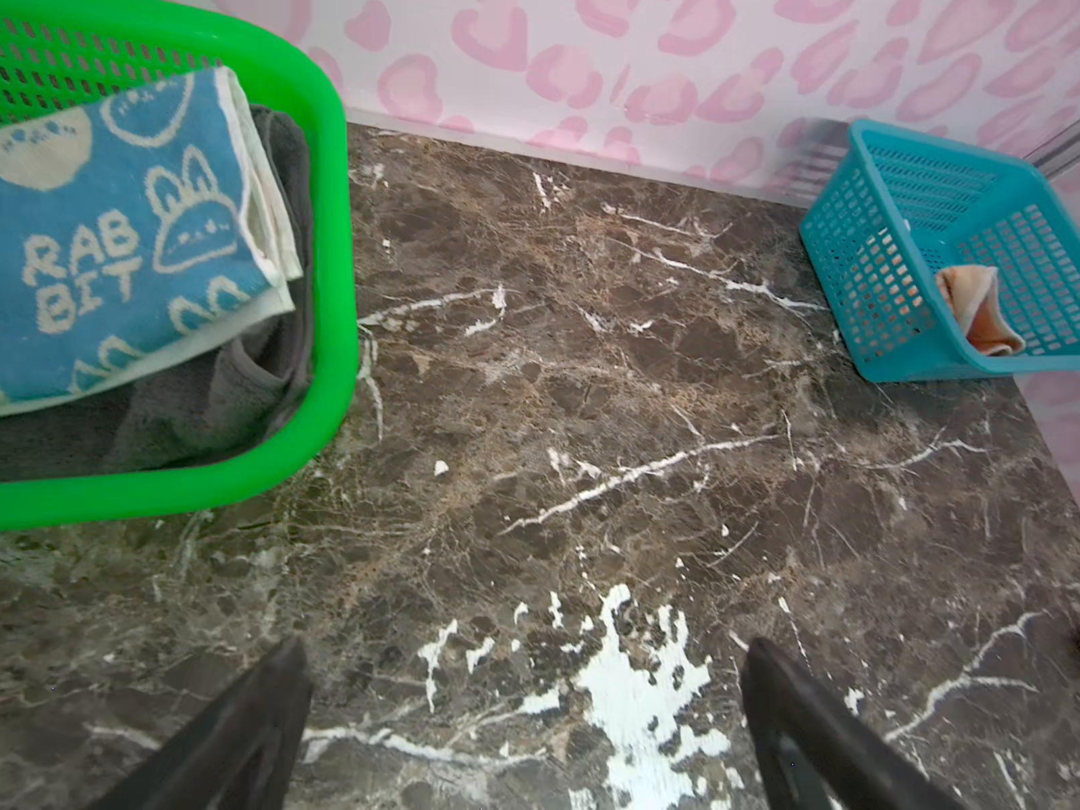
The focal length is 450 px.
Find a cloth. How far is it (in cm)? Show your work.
Position in the image: (94, 246)
Endpoints: (39, 118), (104, 389)
Apparent size = √((104 − 39)² + (389 − 118)²) = 279 px
Actual size ≈ 13.4 cm
Distance = focal length × actual size / apparent size = 450 × 13.4 / 279 = 21.6 cm
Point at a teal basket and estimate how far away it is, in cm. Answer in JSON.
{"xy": [927, 204], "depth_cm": 56.8}
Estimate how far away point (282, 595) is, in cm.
25.6
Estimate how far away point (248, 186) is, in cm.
21.7
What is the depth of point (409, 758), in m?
0.25
